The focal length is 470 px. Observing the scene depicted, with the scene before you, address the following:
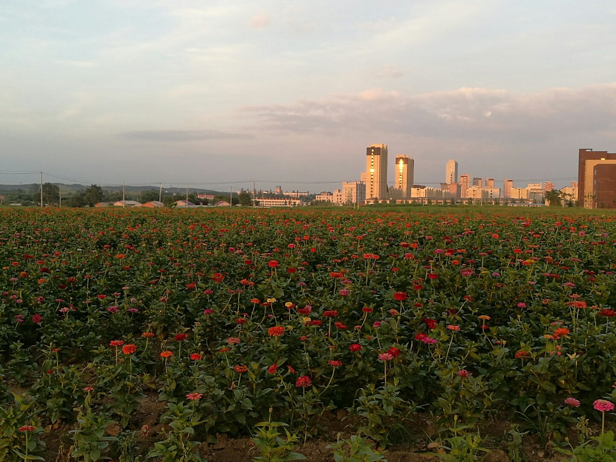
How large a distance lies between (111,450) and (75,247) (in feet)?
18.4

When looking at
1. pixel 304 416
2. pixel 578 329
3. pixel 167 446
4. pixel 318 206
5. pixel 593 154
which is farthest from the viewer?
pixel 593 154

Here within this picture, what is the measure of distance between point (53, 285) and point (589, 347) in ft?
16.2

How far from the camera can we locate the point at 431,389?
3078 millimetres

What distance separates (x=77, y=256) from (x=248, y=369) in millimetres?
4125

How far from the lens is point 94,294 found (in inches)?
200

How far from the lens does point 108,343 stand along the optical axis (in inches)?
168

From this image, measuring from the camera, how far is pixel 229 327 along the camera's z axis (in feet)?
14.5

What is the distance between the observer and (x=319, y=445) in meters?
2.79

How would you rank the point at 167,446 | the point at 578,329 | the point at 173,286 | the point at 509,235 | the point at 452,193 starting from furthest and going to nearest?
the point at 452,193 → the point at 509,235 → the point at 173,286 → the point at 578,329 → the point at 167,446

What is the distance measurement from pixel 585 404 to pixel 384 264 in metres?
3.37

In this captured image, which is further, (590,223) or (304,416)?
(590,223)

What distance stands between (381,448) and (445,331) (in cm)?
135

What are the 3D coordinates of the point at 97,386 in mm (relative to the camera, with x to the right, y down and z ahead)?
(-1321, 974, 2971)

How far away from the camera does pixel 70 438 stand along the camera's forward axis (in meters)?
2.72

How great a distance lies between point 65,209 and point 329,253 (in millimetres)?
15646

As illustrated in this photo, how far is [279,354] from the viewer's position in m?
3.30

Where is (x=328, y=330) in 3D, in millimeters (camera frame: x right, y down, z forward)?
(162, 801, 3822)

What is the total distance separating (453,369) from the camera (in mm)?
2820

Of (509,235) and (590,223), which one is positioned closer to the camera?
(509,235)

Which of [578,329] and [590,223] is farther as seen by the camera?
[590,223]

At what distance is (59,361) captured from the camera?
3914 millimetres

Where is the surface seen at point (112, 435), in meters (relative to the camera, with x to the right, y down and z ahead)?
(-1.20, 1.26, 2.91)
